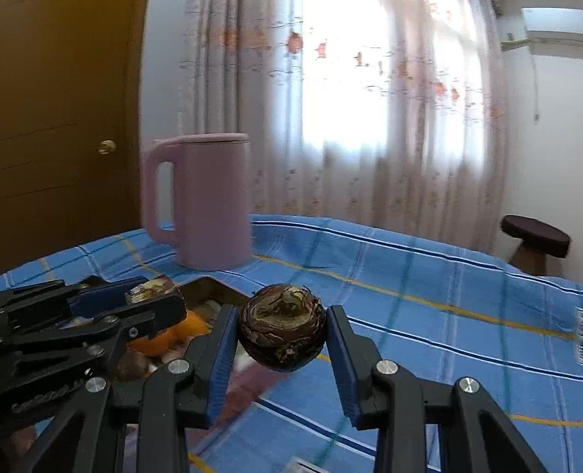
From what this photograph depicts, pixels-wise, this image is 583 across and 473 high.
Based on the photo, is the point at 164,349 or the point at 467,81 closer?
the point at 164,349

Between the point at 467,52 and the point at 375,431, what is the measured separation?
2254 mm

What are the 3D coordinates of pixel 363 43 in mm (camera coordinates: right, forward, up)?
(356, 1096, 922)

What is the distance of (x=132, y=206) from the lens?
3.302 feet

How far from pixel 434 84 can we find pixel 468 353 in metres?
1.613

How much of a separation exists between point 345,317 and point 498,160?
247.1 cm

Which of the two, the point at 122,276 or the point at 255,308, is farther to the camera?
the point at 122,276

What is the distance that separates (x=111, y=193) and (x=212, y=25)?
2.455 ft

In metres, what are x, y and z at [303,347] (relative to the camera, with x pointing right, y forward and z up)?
(0.005, 0.105, -0.043)

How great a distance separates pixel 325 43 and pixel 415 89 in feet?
1.834

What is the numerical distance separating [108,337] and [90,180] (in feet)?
3.449

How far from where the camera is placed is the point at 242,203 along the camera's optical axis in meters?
0.449

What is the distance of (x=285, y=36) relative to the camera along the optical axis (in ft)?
3.131

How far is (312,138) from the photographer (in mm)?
1152

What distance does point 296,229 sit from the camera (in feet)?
1.662

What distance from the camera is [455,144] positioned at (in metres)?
1.593

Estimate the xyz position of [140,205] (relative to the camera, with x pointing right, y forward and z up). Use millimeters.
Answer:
(-613, 1031, 126)

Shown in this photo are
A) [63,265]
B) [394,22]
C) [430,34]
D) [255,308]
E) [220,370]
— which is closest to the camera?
[220,370]

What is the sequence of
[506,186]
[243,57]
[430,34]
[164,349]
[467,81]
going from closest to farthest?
[164,349] < [243,57] < [430,34] < [467,81] < [506,186]

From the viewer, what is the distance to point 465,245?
1.902m

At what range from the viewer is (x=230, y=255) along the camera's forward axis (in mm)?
452

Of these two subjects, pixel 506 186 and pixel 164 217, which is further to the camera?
pixel 506 186

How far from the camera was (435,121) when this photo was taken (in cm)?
141.4
